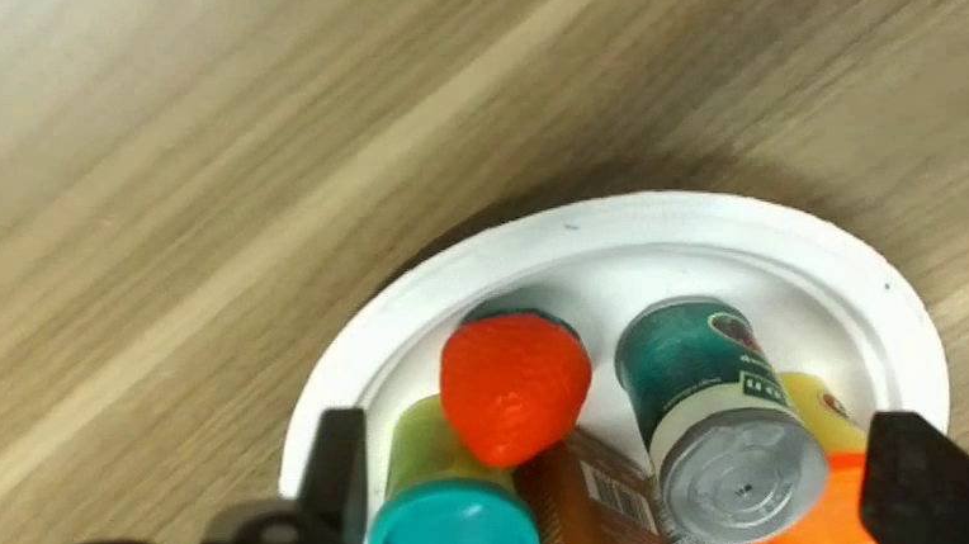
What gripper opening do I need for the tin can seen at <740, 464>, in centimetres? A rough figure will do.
It measures about 4 cm.
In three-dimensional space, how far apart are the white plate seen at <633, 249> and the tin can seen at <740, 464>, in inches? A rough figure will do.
Approximately 3 in.
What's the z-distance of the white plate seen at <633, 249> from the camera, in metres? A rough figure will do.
I'd estimate 0.27 m.
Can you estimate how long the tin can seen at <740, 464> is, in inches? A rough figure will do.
Maybe 3 in.
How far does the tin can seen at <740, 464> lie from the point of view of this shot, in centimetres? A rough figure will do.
Close to 24 cm.
